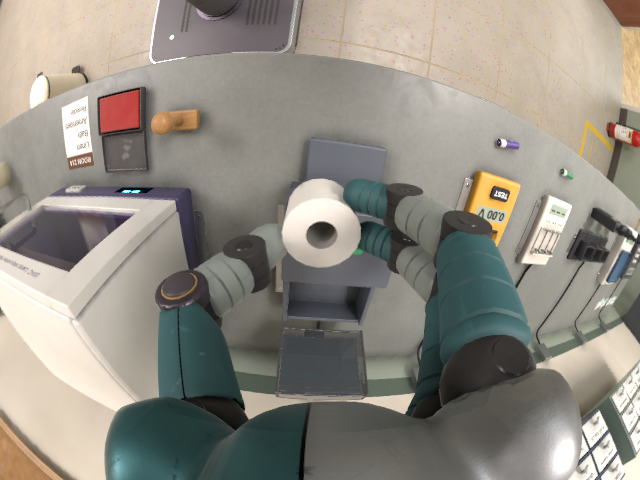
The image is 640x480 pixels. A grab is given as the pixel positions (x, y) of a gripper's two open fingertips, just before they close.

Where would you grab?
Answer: [[168, 104], [171, 140]]

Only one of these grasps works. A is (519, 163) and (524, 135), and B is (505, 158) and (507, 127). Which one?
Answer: B

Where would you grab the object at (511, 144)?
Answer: [[505, 153], [507, 133]]

